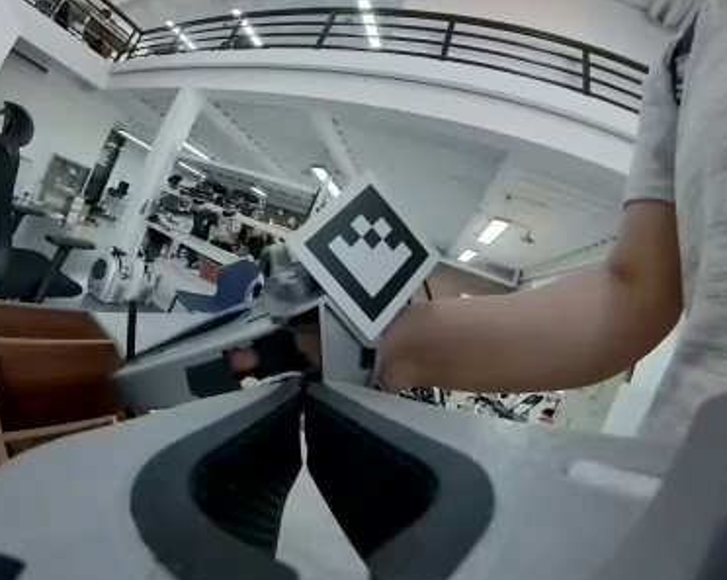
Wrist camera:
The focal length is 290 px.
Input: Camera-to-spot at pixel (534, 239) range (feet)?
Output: 14.1 feet.
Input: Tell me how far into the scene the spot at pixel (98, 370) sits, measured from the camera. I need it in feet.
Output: 0.5 feet.
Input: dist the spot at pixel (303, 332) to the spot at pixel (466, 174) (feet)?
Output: 11.8 feet.
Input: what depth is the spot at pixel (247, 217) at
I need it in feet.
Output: 8.0 feet.
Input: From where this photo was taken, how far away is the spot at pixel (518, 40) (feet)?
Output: 6.9 feet.
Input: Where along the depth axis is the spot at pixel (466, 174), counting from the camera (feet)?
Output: 10.7 feet.
